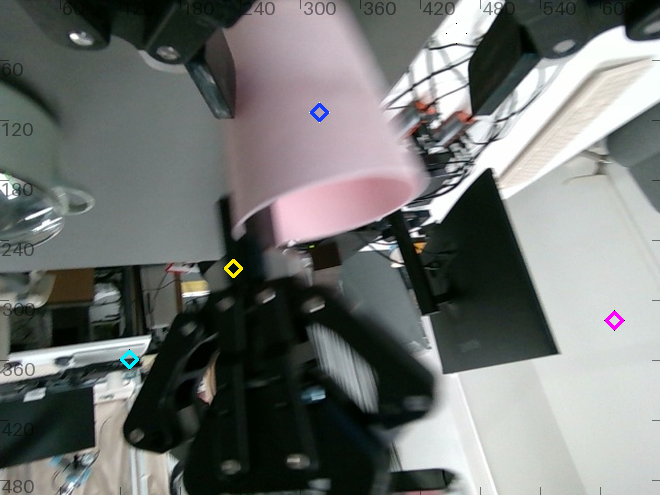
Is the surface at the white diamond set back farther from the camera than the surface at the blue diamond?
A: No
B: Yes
B

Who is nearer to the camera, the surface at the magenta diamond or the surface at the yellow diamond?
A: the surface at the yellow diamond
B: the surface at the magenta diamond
A

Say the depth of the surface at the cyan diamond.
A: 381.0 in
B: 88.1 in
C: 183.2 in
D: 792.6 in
B

